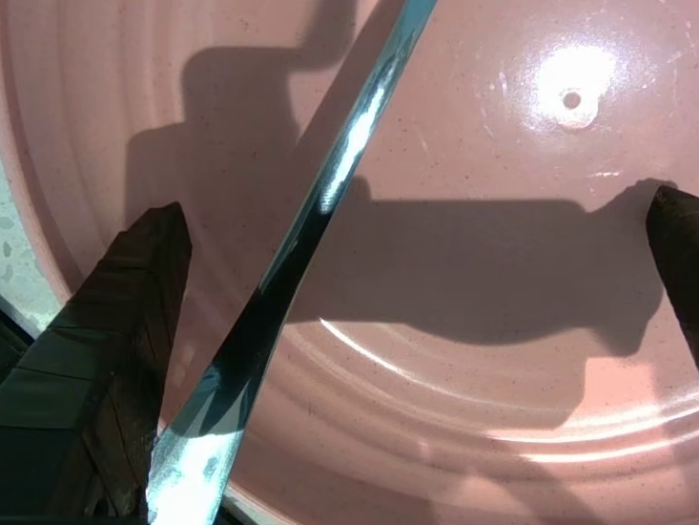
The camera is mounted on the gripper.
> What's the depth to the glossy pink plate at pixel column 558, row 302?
13.1cm
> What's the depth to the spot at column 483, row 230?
12.7cm
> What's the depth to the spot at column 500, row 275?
13.0cm
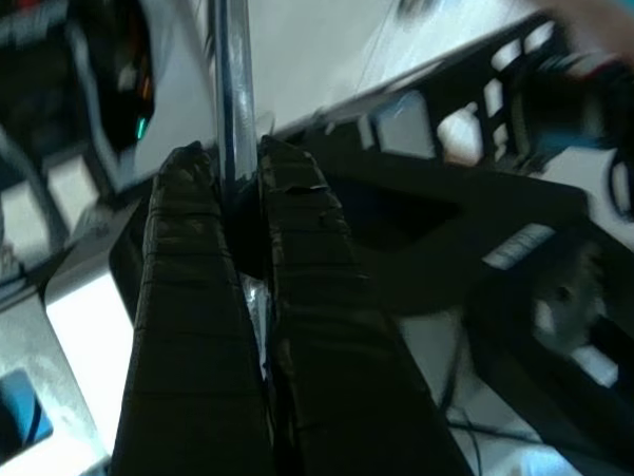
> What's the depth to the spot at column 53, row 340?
43.6cm
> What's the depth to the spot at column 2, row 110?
77.5cm
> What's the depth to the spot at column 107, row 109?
90.0cm
